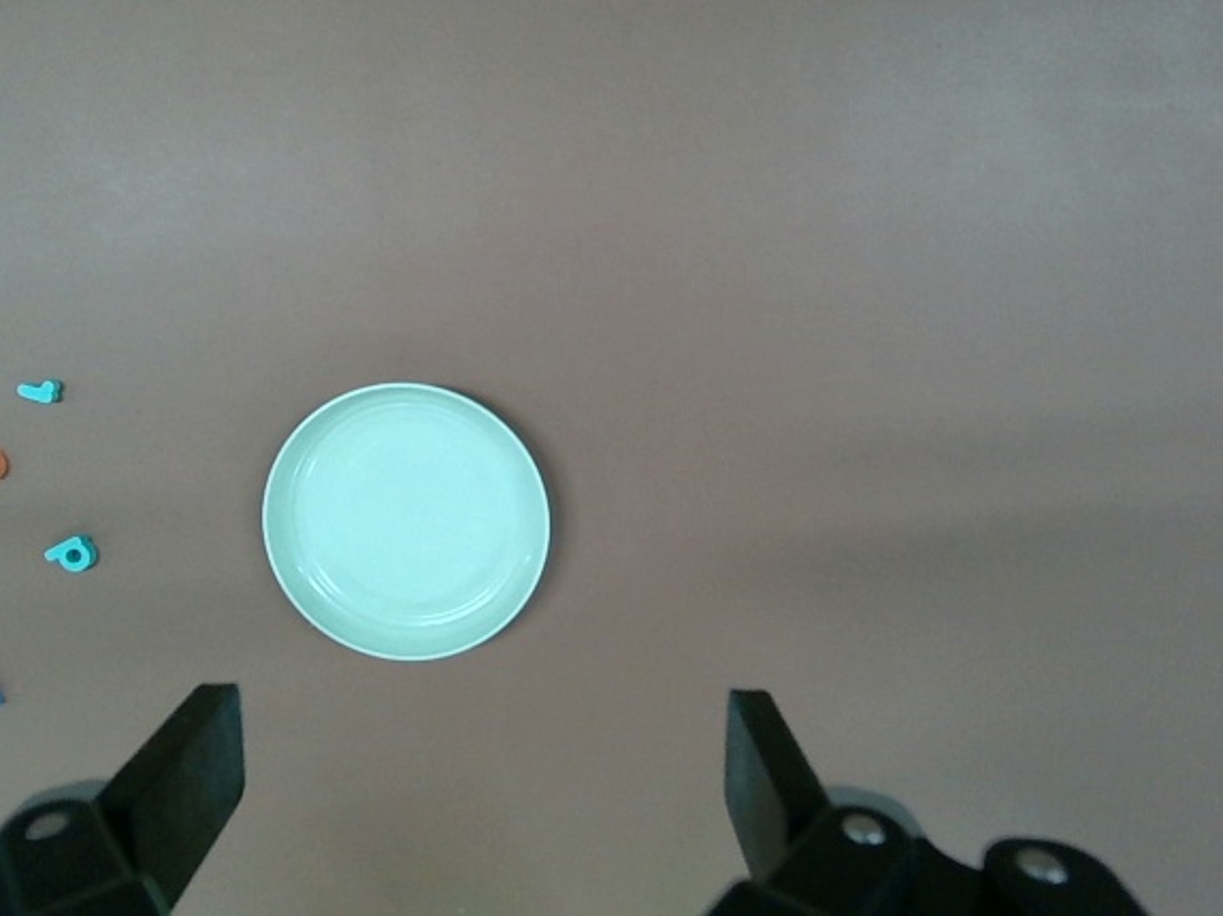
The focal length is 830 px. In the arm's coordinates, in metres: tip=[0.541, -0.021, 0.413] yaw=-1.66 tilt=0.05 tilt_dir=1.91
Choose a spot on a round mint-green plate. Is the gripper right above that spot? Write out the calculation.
Round mint-green plate: at (405, 516)
Where the gripper would land: (553, 412)
Gap right in the image ≈ -0.106 m
Gap up in the image ≈ -0.075 m
Image right, in the arm's axes = (cos(yaw), sin(yaw)) = (cos(-1.66), sin(-1.66)) = (-0.089, -0.996)
Image up, in the arm's axes = (-sin(yaw), cos(yaw)) = (0.996, -0.089)
Move = gap right · image right + gap up · image up = -0.106 · (-0.089, -0.996) + (-0.075) · (0.996, -0.089) = (-0.065, 0.112) m
Target = tip + move = (0.541, -0.021) + (-0.065, 0.112) = (0.476, 0.091) m
Distance to move = √((-0.065)² + 0.112²) = 0.129 m
Lined up (within 0.02 m)? 0.129 ≥ 0.02, so no
